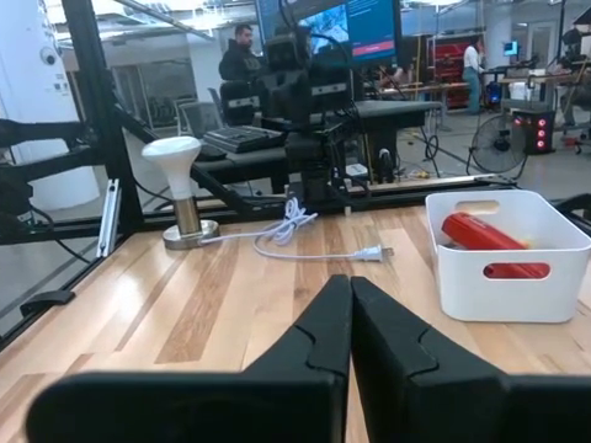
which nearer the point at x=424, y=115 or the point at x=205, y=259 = The point at x=205, y=259.
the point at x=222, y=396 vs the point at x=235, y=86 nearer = The point at x=222, y=396.
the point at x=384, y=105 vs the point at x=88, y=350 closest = The point at x=88, y=350.
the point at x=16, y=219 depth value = 78.7 cm.
